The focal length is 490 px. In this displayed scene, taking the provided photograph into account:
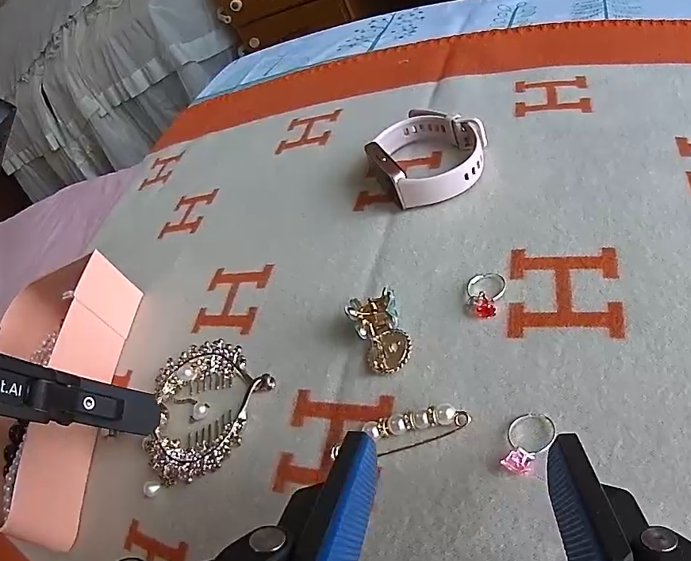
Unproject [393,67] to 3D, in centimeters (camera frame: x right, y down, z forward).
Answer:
(3.1, -17.1, 36.4)

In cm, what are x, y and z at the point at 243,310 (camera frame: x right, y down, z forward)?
(-5.5, 1.5, 25.5)

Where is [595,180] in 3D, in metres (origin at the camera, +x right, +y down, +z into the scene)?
(0.116, -0.051, 0.207)

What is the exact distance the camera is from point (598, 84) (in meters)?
0.252

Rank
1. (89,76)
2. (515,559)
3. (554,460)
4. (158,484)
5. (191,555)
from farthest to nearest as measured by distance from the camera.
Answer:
(89,76) > (158,484) > (191,555) > (515,559) > (554,460)

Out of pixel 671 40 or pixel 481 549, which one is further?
pixel 671 40

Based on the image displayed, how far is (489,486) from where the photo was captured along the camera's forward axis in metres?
0.145

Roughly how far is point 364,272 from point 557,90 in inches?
6.55

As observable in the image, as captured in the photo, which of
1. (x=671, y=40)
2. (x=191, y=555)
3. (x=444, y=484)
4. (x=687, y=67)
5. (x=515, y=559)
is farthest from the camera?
(x=671, y=40)

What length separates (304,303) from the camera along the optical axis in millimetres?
237

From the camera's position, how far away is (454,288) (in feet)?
0.664

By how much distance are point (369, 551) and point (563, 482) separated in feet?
0.288

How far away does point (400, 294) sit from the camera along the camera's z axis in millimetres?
213

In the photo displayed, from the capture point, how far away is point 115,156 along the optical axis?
5.109ft

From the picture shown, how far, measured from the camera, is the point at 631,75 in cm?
24.7

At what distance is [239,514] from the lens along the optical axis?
0.596ft

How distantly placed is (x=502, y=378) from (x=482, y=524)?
0.054 metres

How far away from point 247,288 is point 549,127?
0.188 m

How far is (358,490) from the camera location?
94mm

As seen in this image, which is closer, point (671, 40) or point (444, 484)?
point (444, 484)

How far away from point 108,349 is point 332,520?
0.815 feet

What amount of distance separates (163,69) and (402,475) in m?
1.432

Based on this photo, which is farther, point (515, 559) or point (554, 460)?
point (515, 559)
